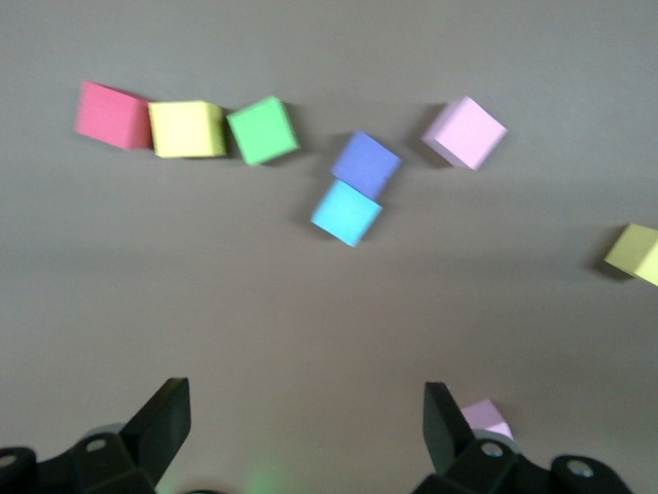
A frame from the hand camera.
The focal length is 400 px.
Operator: In a 180-degree rotated copy of this photo, is the gripper to the right of the pink block @ (113, 115)?
Robot: No
Operator: If the picture were mirrored vertically, on which side of the pink block @ (113, 115) would the sky-blue block @ (345, 213) show up, left or right?
Robot: Right
Operator: If the items were listed from top to bottom as they appear in the image, would the sky-blue block @ (345, 213) come before the green block @ (261, 128)?
Robot: No
